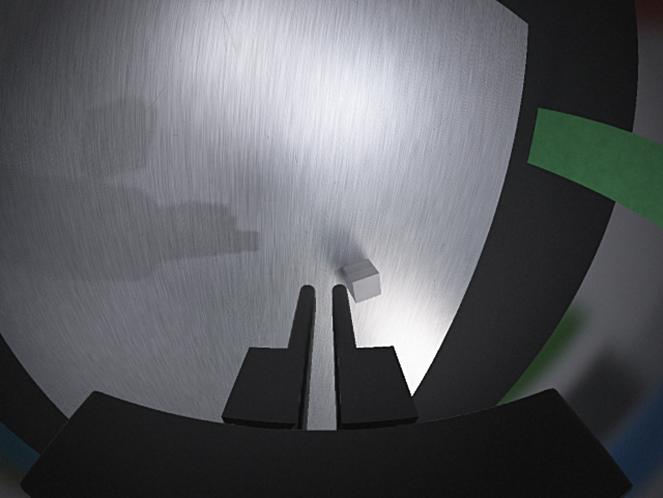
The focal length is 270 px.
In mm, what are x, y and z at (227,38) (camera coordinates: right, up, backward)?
(-71, 143, -137)

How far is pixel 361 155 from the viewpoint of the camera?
208 mm

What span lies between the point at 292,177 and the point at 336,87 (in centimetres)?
7.7

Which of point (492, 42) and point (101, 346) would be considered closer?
point (492, 42)

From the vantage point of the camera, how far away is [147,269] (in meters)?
0.199

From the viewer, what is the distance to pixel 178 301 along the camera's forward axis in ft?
0.729

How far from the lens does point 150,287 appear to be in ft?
0.680

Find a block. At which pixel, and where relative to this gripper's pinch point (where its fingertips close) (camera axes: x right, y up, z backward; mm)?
[363, 280], offset (32, -2, -99)

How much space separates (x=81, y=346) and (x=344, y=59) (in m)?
0.398

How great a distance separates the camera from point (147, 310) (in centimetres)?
21.6

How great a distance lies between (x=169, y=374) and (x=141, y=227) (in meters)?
0.190

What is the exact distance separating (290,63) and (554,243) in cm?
287.1

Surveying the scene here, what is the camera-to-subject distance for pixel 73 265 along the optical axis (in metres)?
0.170

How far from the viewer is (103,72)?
4.53 inches

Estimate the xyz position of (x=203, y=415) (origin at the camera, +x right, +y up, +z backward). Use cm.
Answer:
(-19.0, -24.6, -31.9)

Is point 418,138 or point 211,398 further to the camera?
point 211,398

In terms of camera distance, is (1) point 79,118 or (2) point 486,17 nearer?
(1) point 79,118

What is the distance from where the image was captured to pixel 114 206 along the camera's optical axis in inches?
6.52
